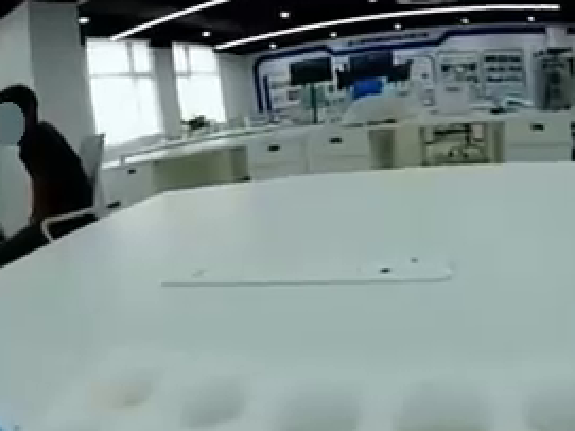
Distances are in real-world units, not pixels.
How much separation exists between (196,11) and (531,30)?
14.587ft

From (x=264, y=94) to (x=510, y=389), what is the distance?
621.6cm

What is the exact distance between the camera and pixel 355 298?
0.356 m

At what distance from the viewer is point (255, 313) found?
0.361 meters

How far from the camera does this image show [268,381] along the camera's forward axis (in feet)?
0.693

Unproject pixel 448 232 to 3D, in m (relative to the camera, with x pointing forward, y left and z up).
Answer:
(0.480, -0.180, -0.017)

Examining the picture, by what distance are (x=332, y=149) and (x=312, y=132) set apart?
0.534 feet

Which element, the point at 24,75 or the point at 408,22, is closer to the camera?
the point at 24,75

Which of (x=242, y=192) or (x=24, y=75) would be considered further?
(x=24, y=75)

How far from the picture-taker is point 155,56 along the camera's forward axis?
19.547 feet

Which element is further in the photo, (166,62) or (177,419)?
(166,62)

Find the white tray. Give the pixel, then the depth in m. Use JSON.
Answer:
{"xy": [317, 412], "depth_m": 0.180}

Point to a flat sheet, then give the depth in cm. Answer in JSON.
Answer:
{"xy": [306, 274], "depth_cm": 42.3}

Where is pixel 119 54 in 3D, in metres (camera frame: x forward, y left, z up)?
(5.616, 2.336, 2.234)

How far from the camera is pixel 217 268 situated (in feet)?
1.609

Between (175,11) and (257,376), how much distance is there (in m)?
6.032

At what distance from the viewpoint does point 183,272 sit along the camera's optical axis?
0.493m

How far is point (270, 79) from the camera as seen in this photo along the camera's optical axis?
6.054m

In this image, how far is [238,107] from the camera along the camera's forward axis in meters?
6.092
